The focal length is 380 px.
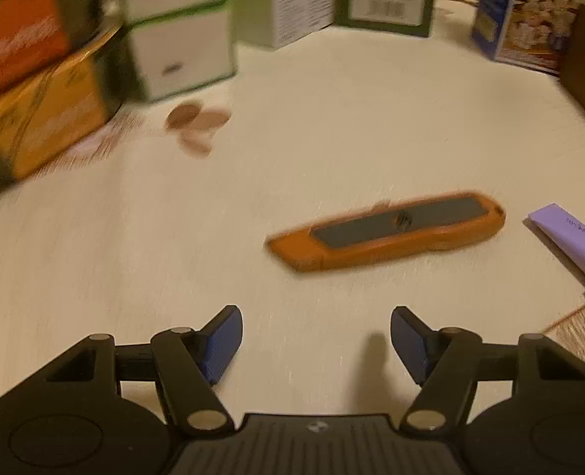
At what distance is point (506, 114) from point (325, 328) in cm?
28.5

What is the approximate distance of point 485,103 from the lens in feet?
1.053

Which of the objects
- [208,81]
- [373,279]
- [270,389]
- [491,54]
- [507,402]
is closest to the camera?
[507,402]

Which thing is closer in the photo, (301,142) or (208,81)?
(301,142)

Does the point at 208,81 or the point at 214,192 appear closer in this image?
the point at 214,192

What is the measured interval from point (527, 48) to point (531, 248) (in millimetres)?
325

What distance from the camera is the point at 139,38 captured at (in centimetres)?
27.3

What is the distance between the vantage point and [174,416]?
65mm

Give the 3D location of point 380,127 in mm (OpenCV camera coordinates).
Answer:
(71, -90, 291)

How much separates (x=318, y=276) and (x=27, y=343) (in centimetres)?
18.2

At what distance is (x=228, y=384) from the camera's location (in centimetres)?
16.8

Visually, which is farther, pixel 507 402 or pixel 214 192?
pixel 214 192

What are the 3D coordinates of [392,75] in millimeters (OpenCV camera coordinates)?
(101, -166, 350)

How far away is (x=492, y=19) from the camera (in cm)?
36.7

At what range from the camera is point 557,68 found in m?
0.373

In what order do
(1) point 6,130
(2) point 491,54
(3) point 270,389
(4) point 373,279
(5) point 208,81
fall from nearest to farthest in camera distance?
1. (3) point 270,389
2. (4) point 373,279
3. (1) point 6,130
4. (5) point 208,81
5. (2) point 491,54

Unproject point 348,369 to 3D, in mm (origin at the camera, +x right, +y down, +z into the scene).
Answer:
(26, 63, 170)

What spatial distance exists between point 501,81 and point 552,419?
417mm

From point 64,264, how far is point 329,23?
0.426 metres

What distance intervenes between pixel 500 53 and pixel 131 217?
1.488ft

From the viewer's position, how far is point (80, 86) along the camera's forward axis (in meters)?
0.258

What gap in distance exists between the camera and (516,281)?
0.195 m

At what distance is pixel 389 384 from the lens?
164 millimetres
